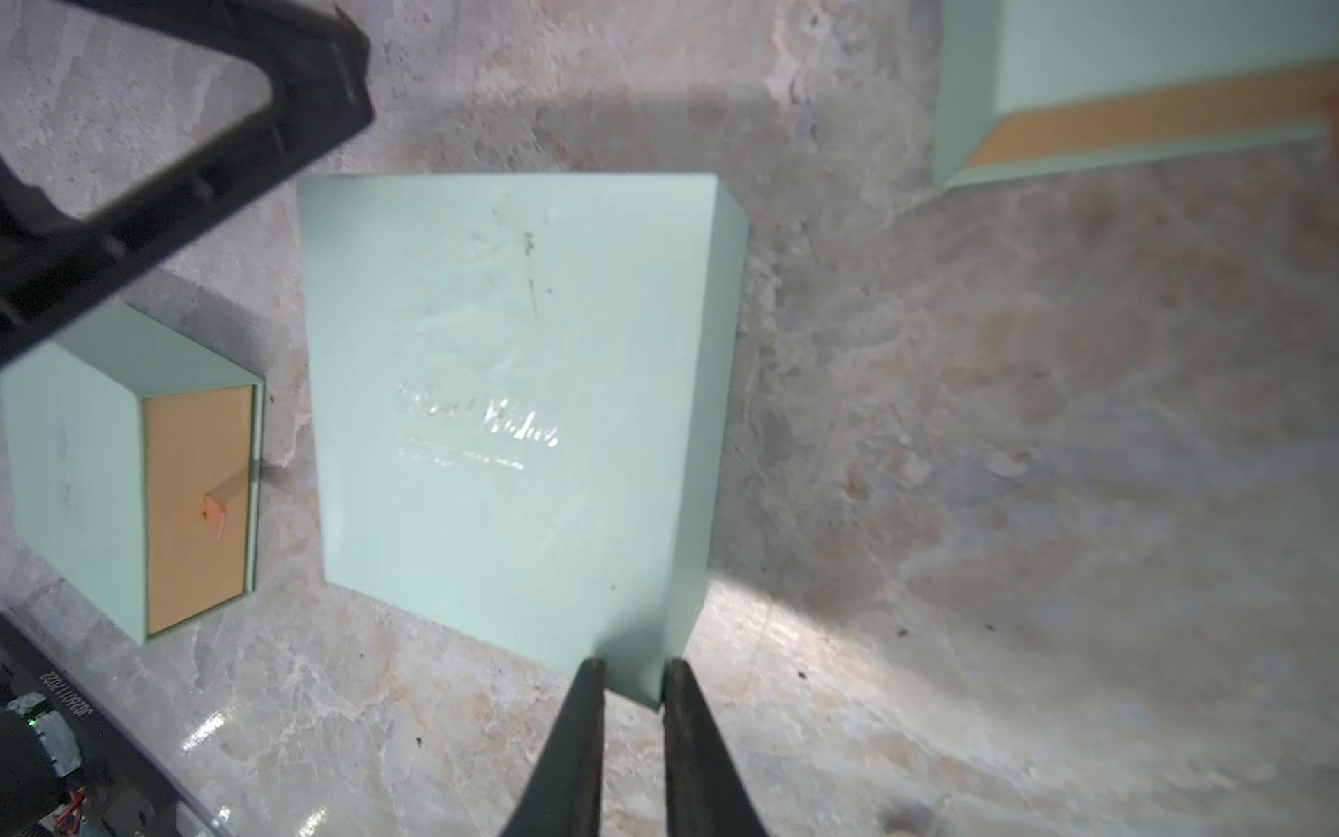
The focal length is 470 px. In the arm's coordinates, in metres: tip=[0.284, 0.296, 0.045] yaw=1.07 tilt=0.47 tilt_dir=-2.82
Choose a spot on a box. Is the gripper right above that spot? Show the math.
Box: pixel (132, 413)
Going straight down, the gripper lands at: (643, 687)
Error right in the image ≈ -0.166 m
Error up in the image ≈ 0.043 m
Image right, in the arm's axes = (cos(yaw), sin(yaw)) = (cos(1.07), sin(1.07)) = (0.480, 0.877)
Image up, in the arm's axes = (-sin(yaw), cos(yaw)) = (-0.877, 0.480)
Move = error right × image right + error up × image up = -0.166 × (0.480, 0.877) + 0.043 × (-0.877, 0.480) = (-0.117, -0.125) m
New position = tip + move = (0.284, 0.296) + (-0.117, -0.125) = (0.167, 0.171) m
Length of the move = √((-0.117)² + (-0.125)²) = 0.171 m
Lined up (within 0.02 m)? 0.171 ≥ 0.02, so no
